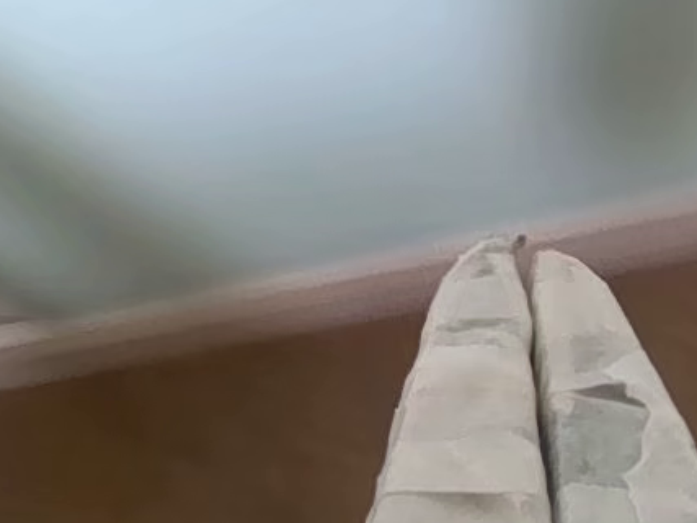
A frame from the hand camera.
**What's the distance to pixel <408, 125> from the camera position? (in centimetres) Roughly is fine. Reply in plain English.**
The depth is 64 cm.

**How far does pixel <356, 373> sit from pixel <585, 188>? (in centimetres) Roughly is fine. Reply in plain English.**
It's about 24 cm.

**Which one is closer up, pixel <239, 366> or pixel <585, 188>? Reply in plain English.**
Looks like pixel <585, 188>.

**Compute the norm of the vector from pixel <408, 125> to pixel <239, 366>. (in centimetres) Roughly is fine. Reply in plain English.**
I get 32 cm.

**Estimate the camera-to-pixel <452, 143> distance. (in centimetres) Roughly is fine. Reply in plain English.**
67 cm.

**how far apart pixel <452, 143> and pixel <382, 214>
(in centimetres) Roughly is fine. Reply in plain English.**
I'd say 10 cm.

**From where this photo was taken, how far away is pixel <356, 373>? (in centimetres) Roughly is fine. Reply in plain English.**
Its depth is about 85 cm.

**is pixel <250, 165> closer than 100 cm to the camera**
yes

